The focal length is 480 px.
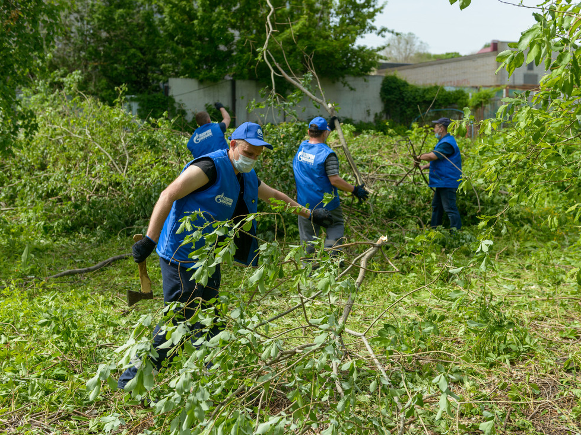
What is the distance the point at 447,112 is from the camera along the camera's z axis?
23294 mm

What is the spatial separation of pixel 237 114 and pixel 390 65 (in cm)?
2895

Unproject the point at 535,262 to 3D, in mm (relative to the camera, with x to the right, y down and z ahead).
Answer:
(2690, 499, 5173)

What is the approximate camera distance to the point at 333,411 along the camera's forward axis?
2051 millimetres

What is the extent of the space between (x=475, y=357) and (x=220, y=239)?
1904mm

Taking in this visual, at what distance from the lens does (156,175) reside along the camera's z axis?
6.52 meters

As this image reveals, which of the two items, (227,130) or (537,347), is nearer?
(537,347)

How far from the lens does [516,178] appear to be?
2.73 metres

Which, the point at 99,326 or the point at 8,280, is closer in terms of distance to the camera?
the point at 99,326

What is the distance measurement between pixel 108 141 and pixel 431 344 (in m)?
5.99

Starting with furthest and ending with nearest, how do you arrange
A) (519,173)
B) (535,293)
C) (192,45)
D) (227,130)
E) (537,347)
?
(192,45) → (227,130) → (535,293) → (537,347) → (519,173)

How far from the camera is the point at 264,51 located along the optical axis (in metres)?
5.78

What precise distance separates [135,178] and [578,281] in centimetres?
595

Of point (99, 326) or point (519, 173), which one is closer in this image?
point (519, 173)

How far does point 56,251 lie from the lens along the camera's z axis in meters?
6.14

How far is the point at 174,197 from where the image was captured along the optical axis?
274cm

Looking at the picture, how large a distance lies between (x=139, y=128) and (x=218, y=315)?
19.1 feet

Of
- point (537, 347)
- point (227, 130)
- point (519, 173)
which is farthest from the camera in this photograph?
point (227, 130)

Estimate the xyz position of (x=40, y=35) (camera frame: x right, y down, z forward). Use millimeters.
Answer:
(-2922, -2129, 5640)

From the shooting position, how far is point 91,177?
7350mm

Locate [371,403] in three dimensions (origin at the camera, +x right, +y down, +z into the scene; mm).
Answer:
(477, 1101, 2796)

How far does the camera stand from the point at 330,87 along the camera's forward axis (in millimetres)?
24396

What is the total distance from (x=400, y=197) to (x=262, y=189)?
348 centimetres
